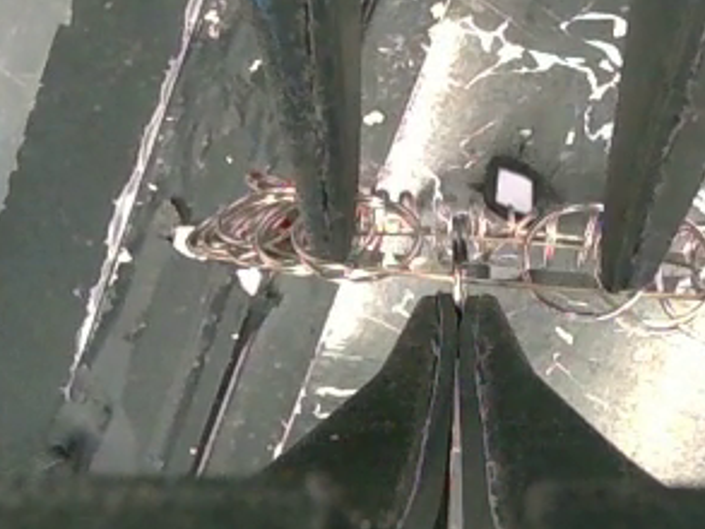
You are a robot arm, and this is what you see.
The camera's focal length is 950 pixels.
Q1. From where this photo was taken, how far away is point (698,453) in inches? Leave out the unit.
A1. 14.2

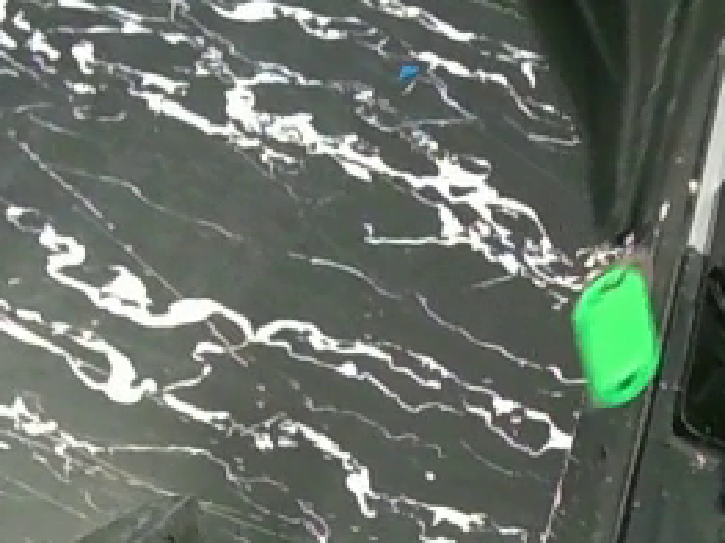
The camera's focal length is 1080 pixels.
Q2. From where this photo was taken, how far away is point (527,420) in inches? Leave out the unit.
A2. 18.4

